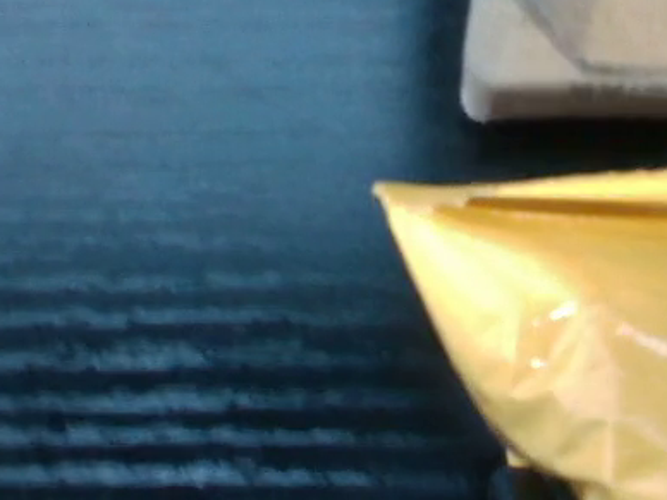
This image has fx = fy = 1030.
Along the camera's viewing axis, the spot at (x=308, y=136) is 150 millimeters out.
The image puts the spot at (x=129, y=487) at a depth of 141 millimeters.
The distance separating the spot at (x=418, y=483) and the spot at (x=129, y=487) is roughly 39 millimeters.
